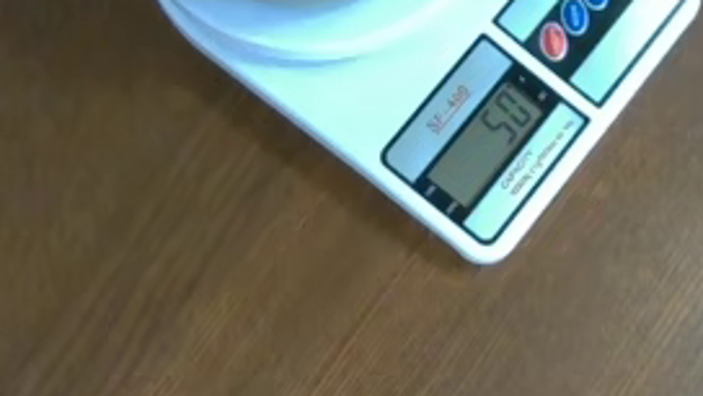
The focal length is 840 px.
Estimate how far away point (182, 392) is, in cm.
32.6
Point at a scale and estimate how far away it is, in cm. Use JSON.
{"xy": [458, 81], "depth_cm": 33.3}
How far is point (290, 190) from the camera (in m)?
0.345
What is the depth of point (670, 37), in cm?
34.6
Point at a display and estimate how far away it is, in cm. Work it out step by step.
Location: (494, 135)
Edge pixels: (448, 191), (526, 95)
Size in pixels = sqrt((526 - 448)^2 + (191 - 95)^2) = 124 px
Real size: about 5.1 cm
Depth = focal length * real size / size in pixels = 840 * 5.1 / 124 = 34.5 cm
